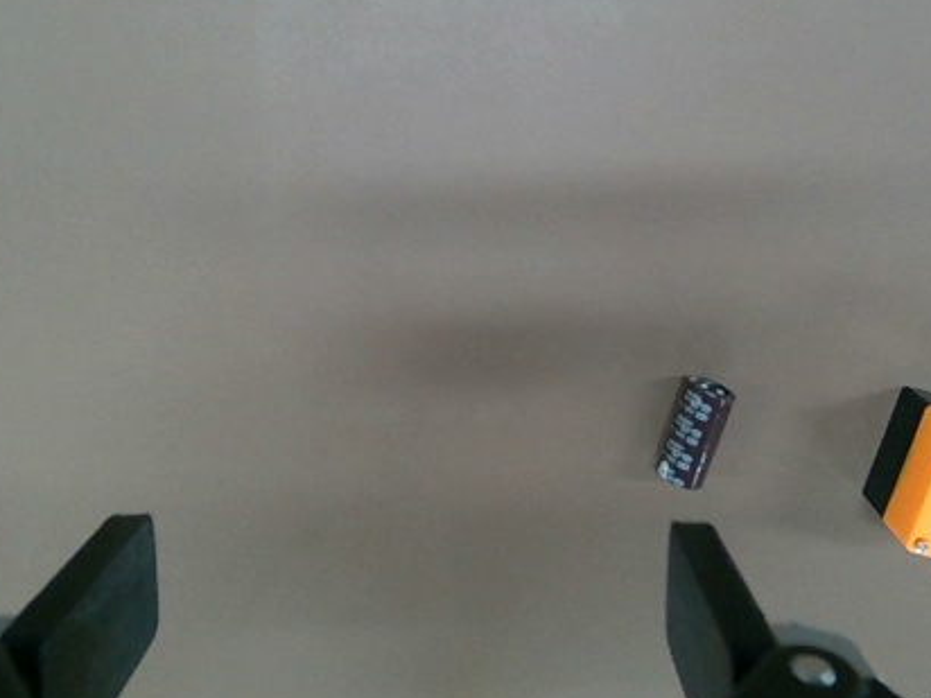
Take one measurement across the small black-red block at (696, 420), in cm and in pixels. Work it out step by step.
Actual size ≈ 6.7 cm
Opposite edges: (675, 486), (710, 381)
Size in pixels = √((710 − 675)² + (486 − 381)²) = 111 px
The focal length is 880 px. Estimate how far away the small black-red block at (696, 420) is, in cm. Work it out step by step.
Depth = focal length × actual size ÷ size in pixels = 880 × 6.7 ÷ 111 = 53.1 cm
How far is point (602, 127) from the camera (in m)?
0.51
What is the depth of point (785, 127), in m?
0.51
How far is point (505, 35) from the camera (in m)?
0.50
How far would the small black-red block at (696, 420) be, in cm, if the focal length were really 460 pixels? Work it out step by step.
Depth = focal length × actual size ÷ size in pixels = 460 × 6.7 ÷ 111 = 27.8 cm
